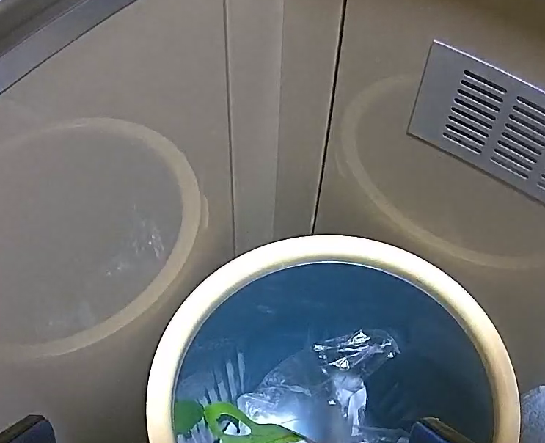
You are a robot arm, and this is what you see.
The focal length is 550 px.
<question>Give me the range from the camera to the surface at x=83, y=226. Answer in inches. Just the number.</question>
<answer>10.9</answer>
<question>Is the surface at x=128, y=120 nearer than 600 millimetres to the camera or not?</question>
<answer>yes</answer>
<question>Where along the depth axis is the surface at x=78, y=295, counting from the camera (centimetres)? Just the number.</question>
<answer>30.0</answer>
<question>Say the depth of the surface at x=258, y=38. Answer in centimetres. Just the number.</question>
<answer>35.3</answer>
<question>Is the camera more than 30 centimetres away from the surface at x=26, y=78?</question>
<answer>no</answer>
